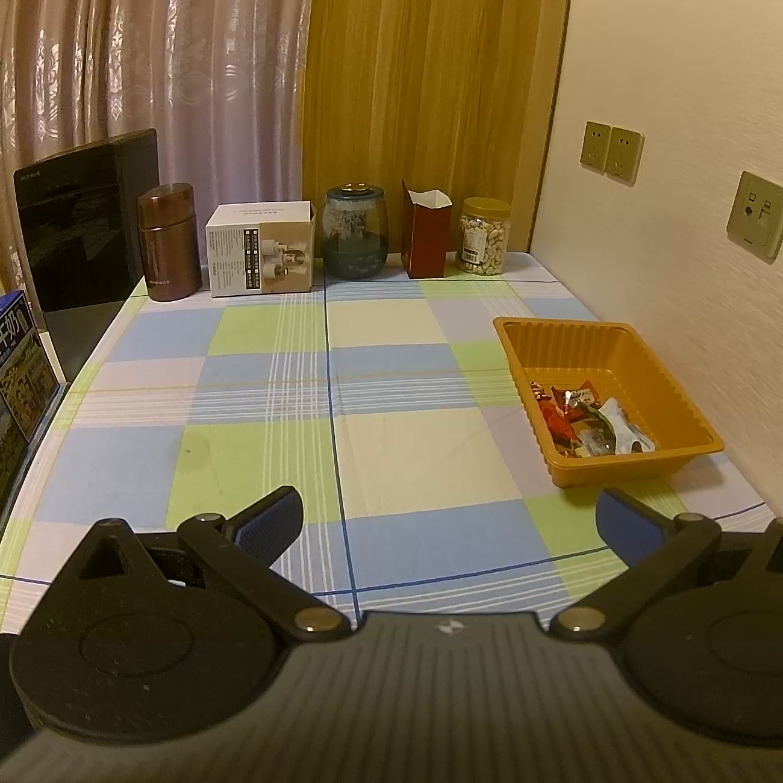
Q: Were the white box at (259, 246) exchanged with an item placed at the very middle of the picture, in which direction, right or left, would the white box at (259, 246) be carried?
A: right
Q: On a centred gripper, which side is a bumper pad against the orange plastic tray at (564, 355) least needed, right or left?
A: left
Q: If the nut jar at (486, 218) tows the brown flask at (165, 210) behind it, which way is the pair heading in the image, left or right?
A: right
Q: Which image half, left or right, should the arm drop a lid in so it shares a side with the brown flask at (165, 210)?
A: left
